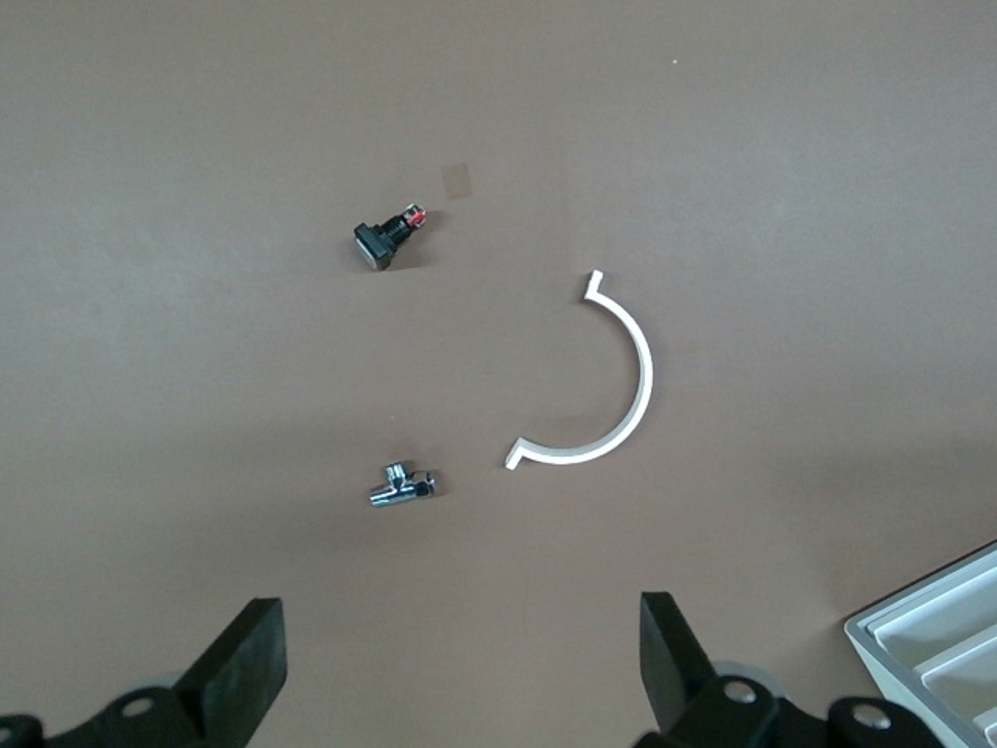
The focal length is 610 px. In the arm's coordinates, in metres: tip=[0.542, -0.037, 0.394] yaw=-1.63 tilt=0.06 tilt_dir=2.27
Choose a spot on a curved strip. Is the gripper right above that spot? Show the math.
Curved strip: pixel (524, 448)
Going straight down, the gripper lands at: (512, 391)
Gap right in the image ≈ 0.011 m
Gap up in the image ≈ -0.048 m
Image right, in the arm's axes = (cos(yaw), sin(yaw)) = (cos(-1.63), sin(-1.63)) = (-0.059, -0.998)
Image up, in the arm's axes = (-sin(yaw), cos(yaw)) = (0.998, -0.059)
Move = gap right × image right + gap up × image up = 0.011 × (-0.059, -0.998) + (-0.048) × (0.998, -0.059) = (-0.049, -0.008) m
Goal = tip + move = (0.542, -0.037) + (-0.049, -0.008) = (0.493, -0.045) m
Length of the move = √((-0.049)² + (-0.008)²) = 0.050 m
Lined up (within 0.02 m)? 0.050 ≥ 0.02, so no
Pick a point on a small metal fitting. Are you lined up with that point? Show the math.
Small metal fitting: pixel (402, 486)
Going straight down, the gripper lands at: (512, 391)
Gap right in the image ≈ -0.102 m
Gap up in the image ≈ -0.085 m
Image right, in the arm's axes = (cos(yaw), sin(yaw)) = (cos(-1.63), sin(-1.63)) = (-0.059, -0.998)
Image up, in the arm's axes = (-sin(yaw), cos(yaw)) = (0.998, -0.059)
Move = gap right × image right + gap up × image up = -0.102 × (-0.059, -0.998) + (-0.085) × (0.998, -0.059) = (-0.079, 0.107) m
Goal = tip + move = (0.542, -0.037) + (-0.079, 0.107) = (0.463, 0.070) m
Length of the move = √((-0.079)² + 0.107²) = 0.133 m
Lined up (within 0.02 m)? 0.133 ≥ 0.02, so no
